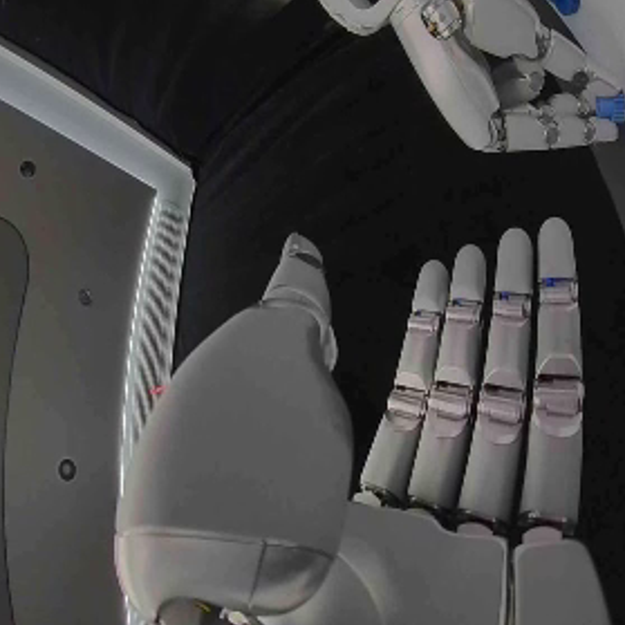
From the lens, pixel [137, 402] is about one thousand one hundred seventy-eight millimetres away.
Of pixel [245, 79] and pixel [169, 211], the one farther from the camera is pixel [169, 211].
Of pixel [101, 287] and pixel [169, 164], the one farther from the camera is pixel [169, 164].
The photo places pixel [117, 171] at a depth of one thousand three hundred sixteen millimetres.
Pixel [352, 196] lies at roughly six hundred eighty-one millimetres from the camera.
